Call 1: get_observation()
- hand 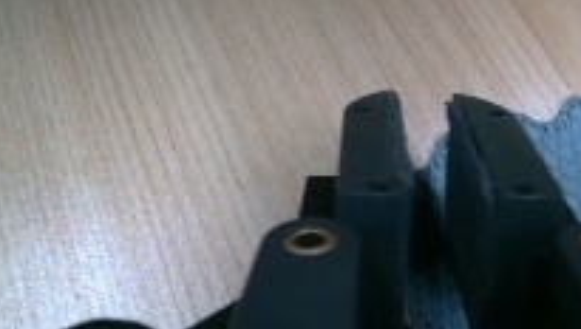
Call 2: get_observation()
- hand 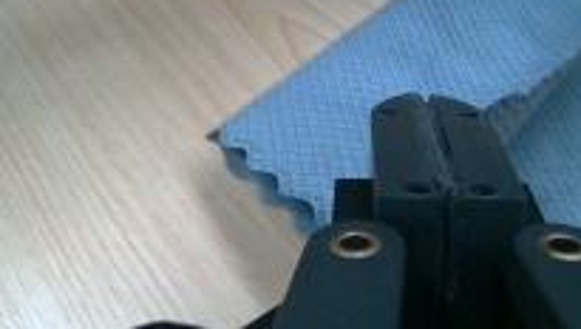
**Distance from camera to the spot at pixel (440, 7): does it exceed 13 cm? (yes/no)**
Yes

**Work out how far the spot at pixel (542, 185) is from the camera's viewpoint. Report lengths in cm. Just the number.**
16.3

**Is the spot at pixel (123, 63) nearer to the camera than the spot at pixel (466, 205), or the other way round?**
spot at pixel (466, 205)

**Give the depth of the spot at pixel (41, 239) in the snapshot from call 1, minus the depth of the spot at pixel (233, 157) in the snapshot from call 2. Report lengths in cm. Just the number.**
-6.8

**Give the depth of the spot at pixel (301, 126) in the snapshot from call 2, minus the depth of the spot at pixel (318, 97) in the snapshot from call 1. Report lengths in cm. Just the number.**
5.6

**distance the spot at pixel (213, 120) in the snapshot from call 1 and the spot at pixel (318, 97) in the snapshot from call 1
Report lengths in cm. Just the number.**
2.1

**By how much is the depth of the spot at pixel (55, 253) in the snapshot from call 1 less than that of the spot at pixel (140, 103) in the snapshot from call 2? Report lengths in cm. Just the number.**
8.6

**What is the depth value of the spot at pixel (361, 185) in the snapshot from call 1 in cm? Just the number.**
7.4

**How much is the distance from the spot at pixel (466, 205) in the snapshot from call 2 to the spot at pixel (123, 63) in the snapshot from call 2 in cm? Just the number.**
15.7

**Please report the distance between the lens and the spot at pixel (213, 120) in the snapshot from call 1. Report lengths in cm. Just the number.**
12.0

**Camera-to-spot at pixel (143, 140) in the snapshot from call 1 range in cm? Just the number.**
11.9

